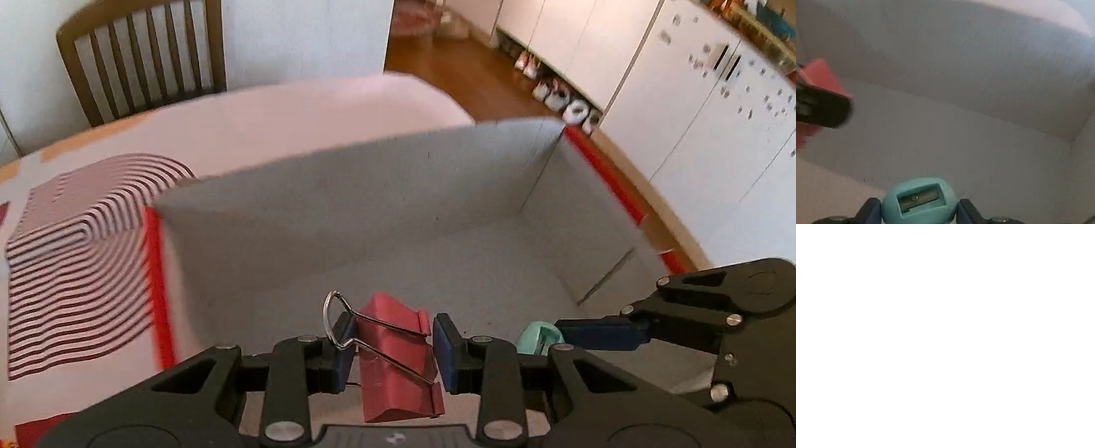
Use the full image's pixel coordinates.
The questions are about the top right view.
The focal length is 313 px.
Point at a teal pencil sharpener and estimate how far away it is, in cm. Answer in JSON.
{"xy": [916, 211], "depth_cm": 12.5}
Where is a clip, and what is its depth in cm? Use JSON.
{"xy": [823, 74], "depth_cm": 17.3}
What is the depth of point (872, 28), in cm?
25.5
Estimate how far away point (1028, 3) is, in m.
0.39
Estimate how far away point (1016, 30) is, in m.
0.21
